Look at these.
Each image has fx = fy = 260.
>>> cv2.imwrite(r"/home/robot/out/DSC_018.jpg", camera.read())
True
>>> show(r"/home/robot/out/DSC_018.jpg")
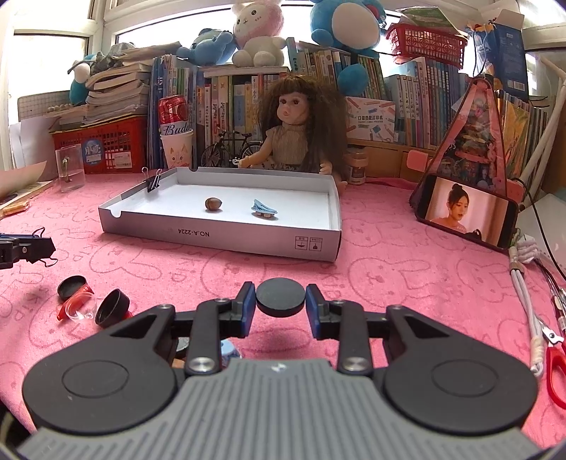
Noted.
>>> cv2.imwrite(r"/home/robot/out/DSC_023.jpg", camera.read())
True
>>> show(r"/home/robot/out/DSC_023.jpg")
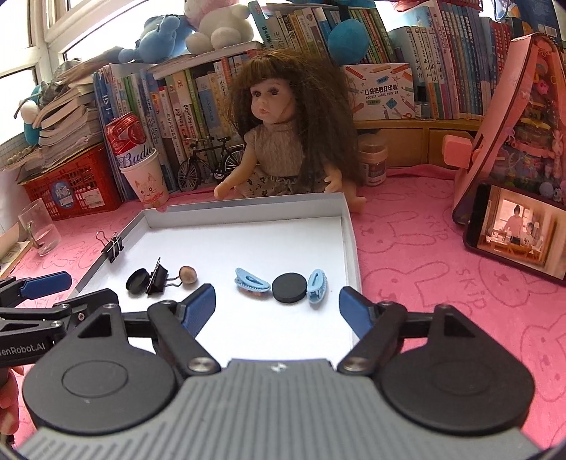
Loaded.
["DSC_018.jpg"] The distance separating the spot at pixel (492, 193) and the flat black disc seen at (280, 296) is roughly 36.3 cm.
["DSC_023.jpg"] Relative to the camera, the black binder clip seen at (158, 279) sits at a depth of 26.1 cm.
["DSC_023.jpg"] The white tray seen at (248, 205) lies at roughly 34.0 cm from the camera.
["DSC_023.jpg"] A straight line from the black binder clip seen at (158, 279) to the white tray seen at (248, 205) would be 14.8 cm long.
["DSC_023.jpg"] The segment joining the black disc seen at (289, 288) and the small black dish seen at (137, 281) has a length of 17.3 cm.
